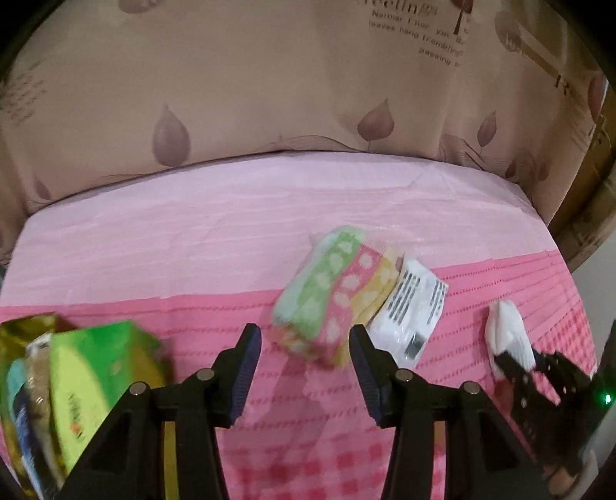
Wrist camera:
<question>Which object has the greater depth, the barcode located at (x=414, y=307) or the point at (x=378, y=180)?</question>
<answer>point at (x=378, y=180)</answer>
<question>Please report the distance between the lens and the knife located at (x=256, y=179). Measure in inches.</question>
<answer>Not visible.</answer>
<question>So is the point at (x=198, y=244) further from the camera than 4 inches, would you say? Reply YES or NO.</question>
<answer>YES.</answer>
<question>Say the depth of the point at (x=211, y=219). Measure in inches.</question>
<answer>9.6</answer>
